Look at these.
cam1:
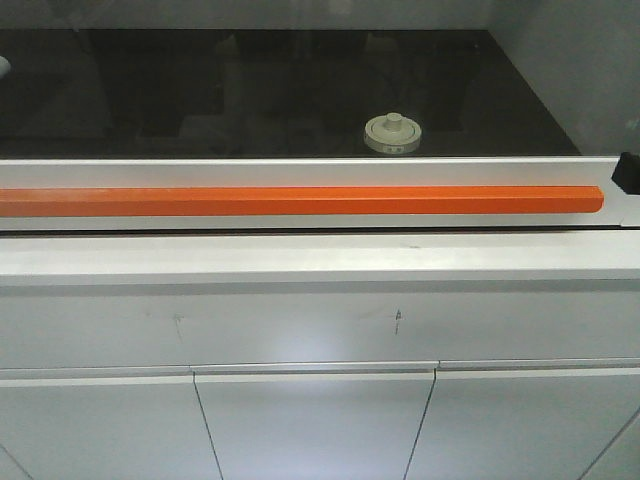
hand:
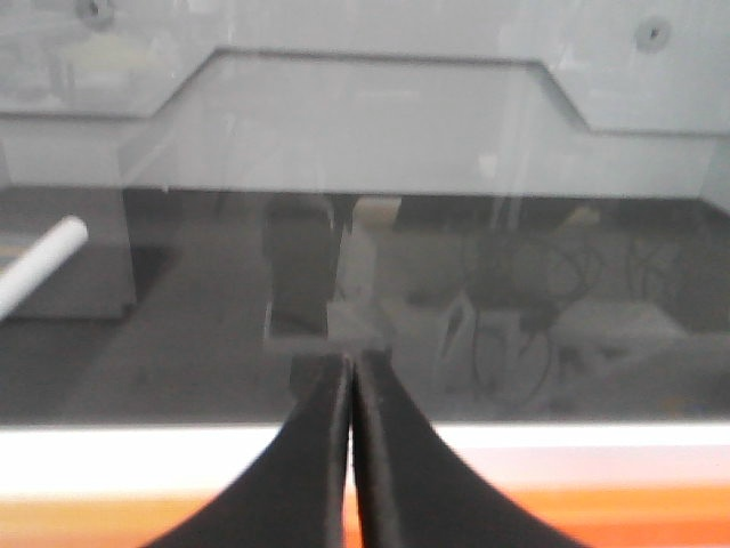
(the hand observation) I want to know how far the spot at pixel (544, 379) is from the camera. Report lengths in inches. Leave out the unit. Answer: 20.4
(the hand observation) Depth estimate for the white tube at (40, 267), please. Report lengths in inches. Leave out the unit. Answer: 24.8
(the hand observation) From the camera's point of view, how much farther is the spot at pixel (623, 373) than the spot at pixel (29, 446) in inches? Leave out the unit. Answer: 9.6
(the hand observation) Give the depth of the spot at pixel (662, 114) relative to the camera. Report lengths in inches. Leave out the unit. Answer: 37.7
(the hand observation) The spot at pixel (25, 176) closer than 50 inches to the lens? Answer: yes
